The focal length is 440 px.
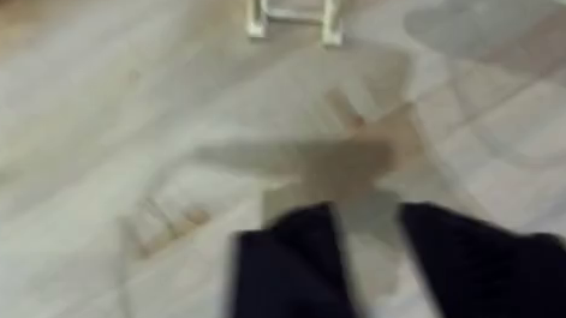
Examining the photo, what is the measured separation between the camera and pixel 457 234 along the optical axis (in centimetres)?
17.1

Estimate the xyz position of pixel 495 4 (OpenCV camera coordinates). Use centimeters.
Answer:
(19.4, -14.1, 41.6)

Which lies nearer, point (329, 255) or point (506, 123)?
point (329, 255)

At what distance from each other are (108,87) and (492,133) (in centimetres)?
35.0

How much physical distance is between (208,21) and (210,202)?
166mm

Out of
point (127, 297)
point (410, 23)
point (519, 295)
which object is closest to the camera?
point (519, 295)

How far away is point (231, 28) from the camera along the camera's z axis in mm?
405

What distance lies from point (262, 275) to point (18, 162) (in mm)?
337

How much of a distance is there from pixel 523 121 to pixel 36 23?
17.76 inches

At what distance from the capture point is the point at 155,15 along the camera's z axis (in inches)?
15.87

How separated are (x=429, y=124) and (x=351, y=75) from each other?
0.084 m

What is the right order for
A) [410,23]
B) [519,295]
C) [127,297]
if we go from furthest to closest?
[410,23]
[127,297]
[519,295]

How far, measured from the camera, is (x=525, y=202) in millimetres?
394

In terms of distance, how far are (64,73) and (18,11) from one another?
0.235 feet

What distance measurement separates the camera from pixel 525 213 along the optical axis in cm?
39.3

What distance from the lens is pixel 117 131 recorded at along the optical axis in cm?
39.4

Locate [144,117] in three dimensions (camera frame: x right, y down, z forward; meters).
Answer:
(-0.126, -0.038, 0.395)

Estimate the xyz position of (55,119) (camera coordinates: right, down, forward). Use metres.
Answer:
(-0.206, -0.036, 0.393)

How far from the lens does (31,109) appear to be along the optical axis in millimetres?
392

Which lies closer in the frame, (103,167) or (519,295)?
(519,295)

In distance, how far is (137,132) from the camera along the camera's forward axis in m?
0.394

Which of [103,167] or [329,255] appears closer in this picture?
[329,255]

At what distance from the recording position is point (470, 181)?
39.9cm
